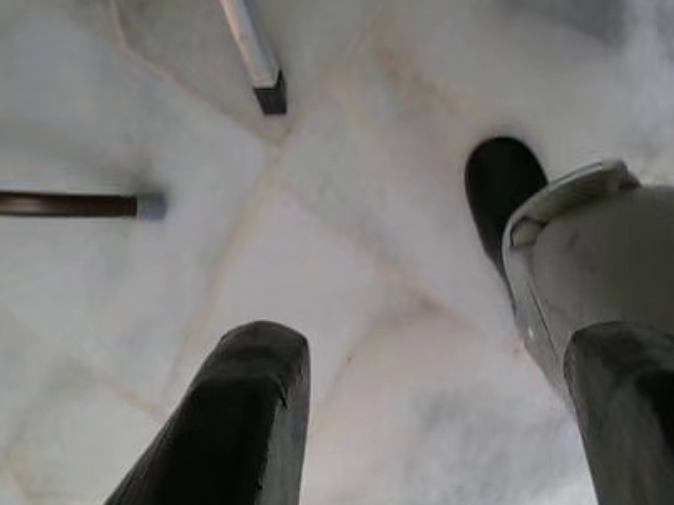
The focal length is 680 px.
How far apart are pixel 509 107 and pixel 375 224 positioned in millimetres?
156

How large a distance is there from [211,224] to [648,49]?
1.362 feet

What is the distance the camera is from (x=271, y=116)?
24.71 inches

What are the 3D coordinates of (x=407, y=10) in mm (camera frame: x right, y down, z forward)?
(62, -208, 601)

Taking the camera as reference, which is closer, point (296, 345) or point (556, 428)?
point (296, 345)

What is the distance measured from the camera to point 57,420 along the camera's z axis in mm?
704

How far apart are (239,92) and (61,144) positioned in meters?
0.178

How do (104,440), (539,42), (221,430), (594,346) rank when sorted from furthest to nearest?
(104,440)
(539,42)
(594,346)
(221,430)

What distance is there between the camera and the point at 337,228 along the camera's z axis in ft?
2.065

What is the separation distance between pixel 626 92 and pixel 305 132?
0.282 meters

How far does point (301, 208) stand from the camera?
2.077 ft

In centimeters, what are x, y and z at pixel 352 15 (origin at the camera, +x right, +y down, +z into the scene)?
(1.4, -20.4, 60.8)

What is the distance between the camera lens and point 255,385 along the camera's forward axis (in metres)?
0.073

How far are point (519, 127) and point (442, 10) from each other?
0.120 meters

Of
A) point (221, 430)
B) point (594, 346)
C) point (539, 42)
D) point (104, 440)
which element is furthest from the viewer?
point (104, 440)

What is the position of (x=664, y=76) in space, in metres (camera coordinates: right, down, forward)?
(0.280, -0.151, 0.571)

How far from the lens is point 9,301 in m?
0.695

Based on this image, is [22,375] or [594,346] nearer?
[594,346]

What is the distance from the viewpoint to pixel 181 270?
0.660 metres

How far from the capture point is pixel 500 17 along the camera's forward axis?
590 millimetres

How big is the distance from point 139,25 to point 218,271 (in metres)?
0.229

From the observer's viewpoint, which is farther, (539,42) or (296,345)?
(539,42)

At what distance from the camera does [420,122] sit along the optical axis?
0.608m
